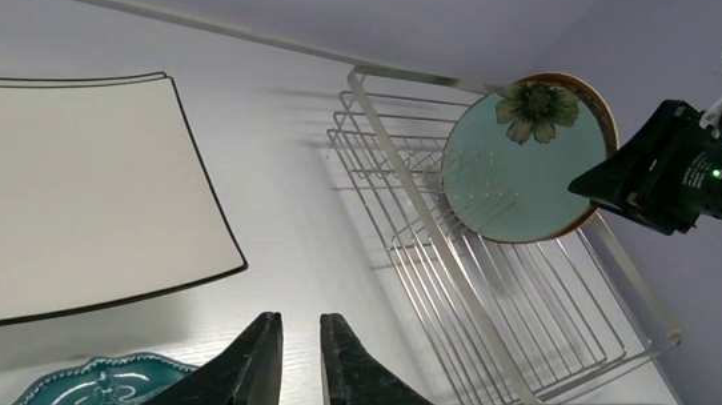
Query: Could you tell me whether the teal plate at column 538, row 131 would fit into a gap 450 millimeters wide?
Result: yes
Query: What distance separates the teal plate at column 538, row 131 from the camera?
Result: The depth is 61.6 centimeters.
